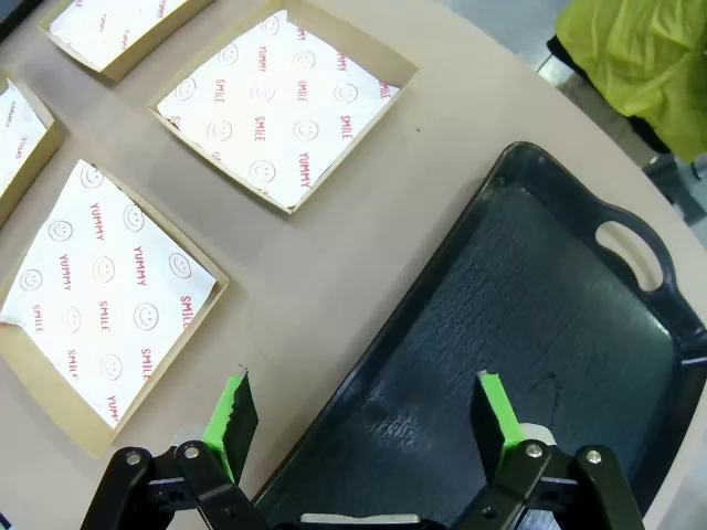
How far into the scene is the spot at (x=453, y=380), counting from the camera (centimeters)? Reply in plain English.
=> Looking through the camera, the spot at (x=453, y=380) is about 25.0 centimeters away.
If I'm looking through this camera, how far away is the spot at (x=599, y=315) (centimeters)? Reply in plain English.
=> The camera sees the spot at (x=599, y=315) at a depth of 27.5 centimeters.
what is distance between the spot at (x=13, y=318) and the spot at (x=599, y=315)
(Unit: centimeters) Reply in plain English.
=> The segment joining the spot at (x=13, y=318) and the spot at (x=599, y=315) has a length of 45.0 centimeters.
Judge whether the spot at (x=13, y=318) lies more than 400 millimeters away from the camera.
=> nope
